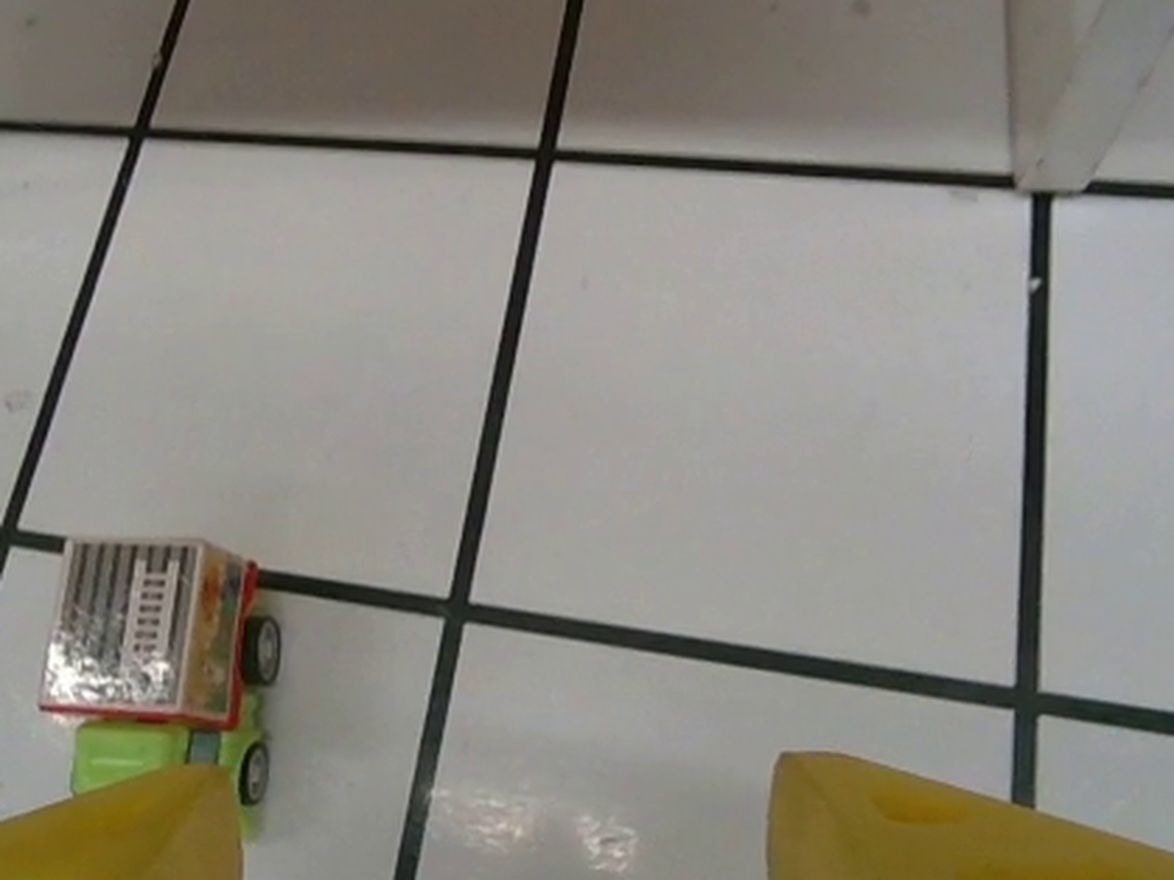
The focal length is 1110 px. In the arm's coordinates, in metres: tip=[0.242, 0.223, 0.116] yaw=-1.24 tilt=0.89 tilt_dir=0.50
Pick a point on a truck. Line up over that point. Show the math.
Truck: at (161, 668)
Where the gripper would land: (624, 854)
Gap right in the image ~ -0.069 m
Gap up in the image ~ 0.028 m
Image right, in the arm's axes = (cos(yaw), sin(yaw)) = (cos(-1.24), sin(-1.24)) = (0.325, -0.946)
Image up, in the arm's axes = (-sin(yaw), cos(yaw)) = (0.946, 0.325)
Move = gap right * image right + gap up * image up = -0.069 * (0.325, -0.946) + 0.028 * (0.946, 0.325) = (0.004, 0.074) m
Target = tip + move = (0.242, 0.223) + (0.004, 0.074) = (0.246, 0.297) m
Length of the move = sqrt(0.004**2 + 0.074**2) = 0.074 m
Lined up before moving (within 0.02 m)? 0.074 >= 0.02, so no
